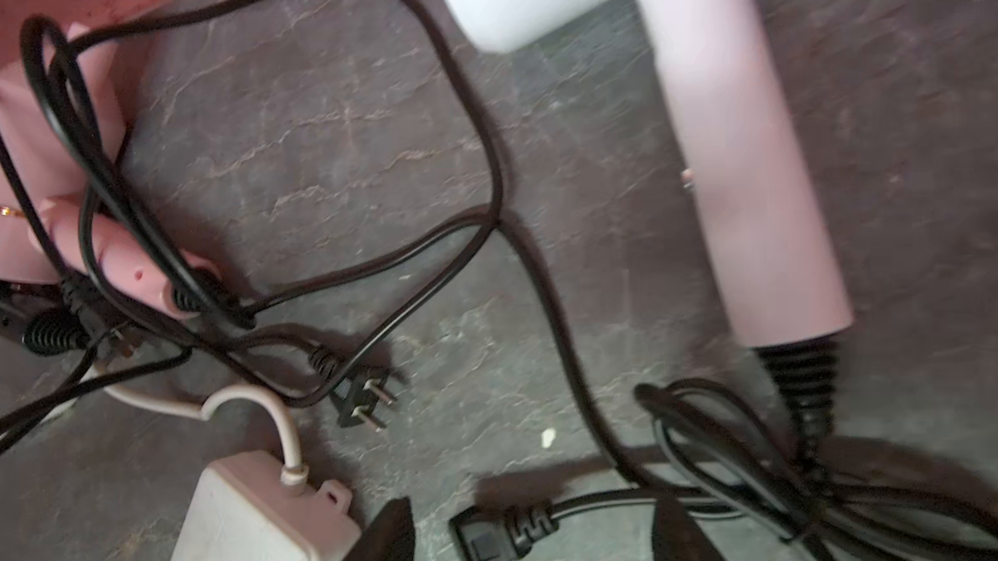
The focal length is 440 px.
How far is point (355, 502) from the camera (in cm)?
20.8
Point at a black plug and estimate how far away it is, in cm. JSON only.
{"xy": [493, 537], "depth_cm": 16.4}
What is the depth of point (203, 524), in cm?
20.0
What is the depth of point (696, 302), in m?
0.16
